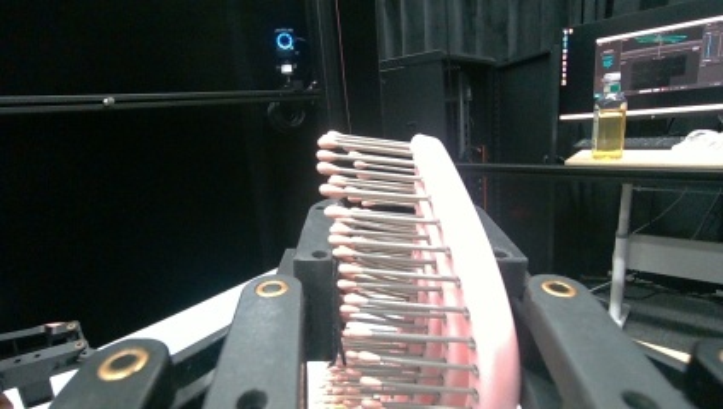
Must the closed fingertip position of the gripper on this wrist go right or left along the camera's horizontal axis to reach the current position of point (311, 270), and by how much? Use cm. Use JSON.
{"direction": "left", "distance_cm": 1.9}

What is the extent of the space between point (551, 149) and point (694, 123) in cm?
44.7

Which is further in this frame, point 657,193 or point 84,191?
point 657,193

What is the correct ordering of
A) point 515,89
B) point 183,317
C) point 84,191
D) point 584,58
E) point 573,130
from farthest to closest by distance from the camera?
point 515,89, point 573,130, point 584,58, point 84,191, point 183,317

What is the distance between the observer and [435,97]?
154.0 cm

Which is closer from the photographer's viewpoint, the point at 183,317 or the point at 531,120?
the point at 183,317

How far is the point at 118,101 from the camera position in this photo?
99.3 centimetres

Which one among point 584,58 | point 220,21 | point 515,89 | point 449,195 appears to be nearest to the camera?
point 449,195

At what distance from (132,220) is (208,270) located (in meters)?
0.31

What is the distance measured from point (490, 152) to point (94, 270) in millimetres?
1748

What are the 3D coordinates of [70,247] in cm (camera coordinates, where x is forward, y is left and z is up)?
(103.8, 81.9, -12.3)

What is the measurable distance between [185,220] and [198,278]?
217 mm

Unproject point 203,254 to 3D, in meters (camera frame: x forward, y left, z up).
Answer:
(1.309, 0.556, -0.178)

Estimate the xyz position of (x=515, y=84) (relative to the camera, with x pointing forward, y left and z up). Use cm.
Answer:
(166.8, -70.1, 54.3)

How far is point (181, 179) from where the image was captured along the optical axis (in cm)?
122.1

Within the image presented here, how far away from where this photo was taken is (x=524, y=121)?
163.5 cm

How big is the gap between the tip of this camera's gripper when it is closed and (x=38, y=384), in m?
0.30

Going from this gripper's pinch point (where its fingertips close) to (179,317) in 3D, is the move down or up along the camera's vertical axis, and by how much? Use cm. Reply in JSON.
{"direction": "down", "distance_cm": 16.1}

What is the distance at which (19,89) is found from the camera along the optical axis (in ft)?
3.03

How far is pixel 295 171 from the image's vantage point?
5.039 ft

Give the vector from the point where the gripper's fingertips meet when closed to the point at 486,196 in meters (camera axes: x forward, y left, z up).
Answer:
(1.915, -0.681, 0.048)

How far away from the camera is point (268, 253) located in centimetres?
149.7

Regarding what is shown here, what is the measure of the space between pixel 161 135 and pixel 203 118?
0.15m

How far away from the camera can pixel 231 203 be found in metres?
1.36

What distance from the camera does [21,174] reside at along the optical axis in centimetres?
94.6

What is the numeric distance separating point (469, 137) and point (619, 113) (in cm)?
90.3

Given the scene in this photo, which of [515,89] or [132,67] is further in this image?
[515,89]
